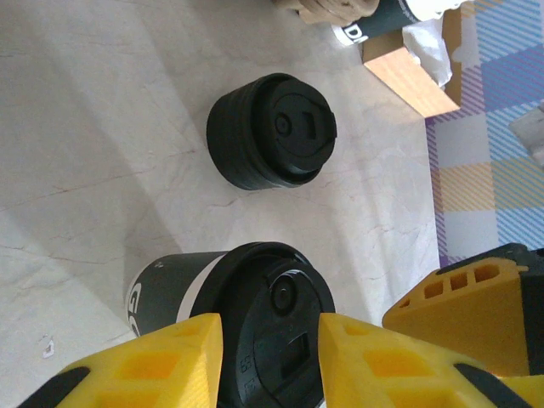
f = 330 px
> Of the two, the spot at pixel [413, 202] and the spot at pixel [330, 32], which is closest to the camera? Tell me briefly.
Looks like the spot at pixel [330, 32].
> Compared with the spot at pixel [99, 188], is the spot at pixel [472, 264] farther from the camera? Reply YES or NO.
NO.
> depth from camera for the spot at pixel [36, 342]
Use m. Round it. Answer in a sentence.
It's roughly 0.19 meters from the lens.
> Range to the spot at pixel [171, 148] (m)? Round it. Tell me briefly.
0.25 meters.
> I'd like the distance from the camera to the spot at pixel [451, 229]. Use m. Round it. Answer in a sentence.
It's about 0.65 meters away.
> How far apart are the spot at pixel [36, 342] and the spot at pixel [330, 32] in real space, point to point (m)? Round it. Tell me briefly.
Around 0.42 meters, point to point.
